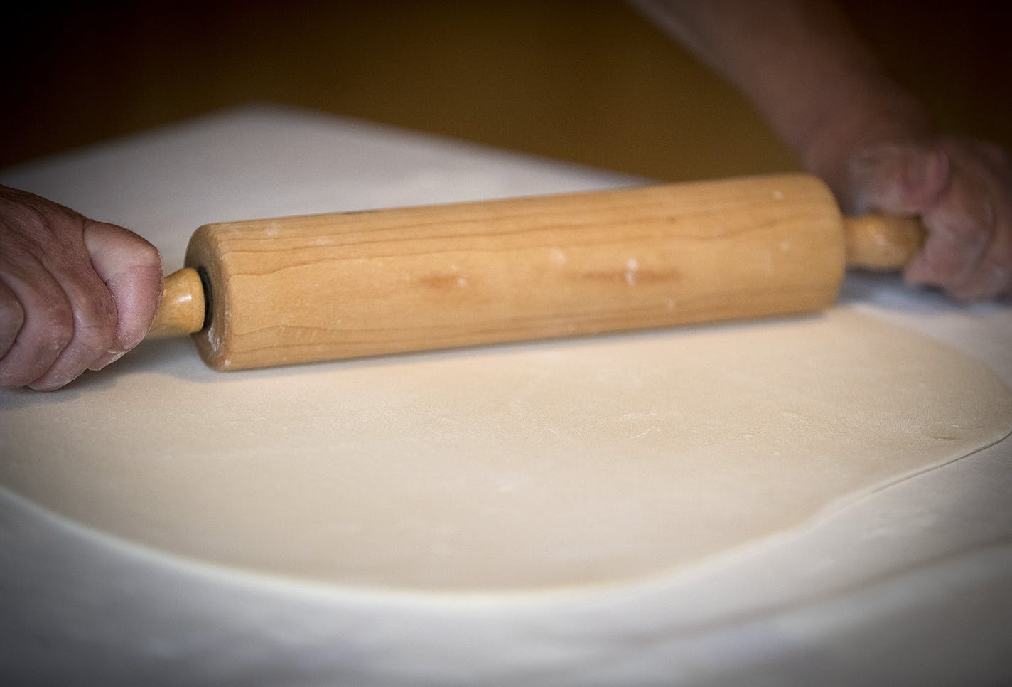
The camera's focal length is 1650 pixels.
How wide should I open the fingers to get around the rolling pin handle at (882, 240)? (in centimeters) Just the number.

3.2

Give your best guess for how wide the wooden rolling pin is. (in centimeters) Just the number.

7.2

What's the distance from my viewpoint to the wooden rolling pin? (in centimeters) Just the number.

84.2

